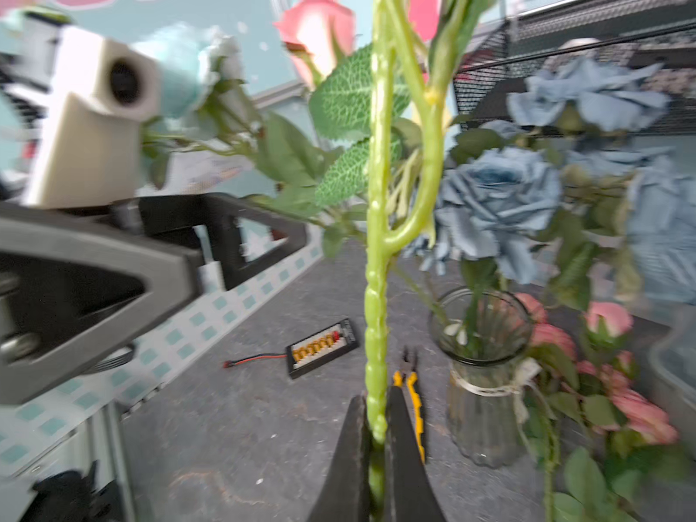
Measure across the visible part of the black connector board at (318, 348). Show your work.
Physical span ≈ 14.4 cm
Edges: (287, 364), (354, 331)
Span in pixels = √((354 − 287)² + (364 − 331)²) = 75 px
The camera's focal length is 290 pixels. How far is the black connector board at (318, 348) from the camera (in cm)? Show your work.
Distance from the camera = focal length × physical span / span in pixels = 290 × 14.4 / 75 = 55.7 cm
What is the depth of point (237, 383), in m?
0.594
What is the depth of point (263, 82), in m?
0.689
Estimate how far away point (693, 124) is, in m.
0.245
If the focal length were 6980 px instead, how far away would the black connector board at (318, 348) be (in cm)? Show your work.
Distance from the camera = focal length × physical span / span in pixels = 6980 × 14.4 / 75 = 1340.2 cm
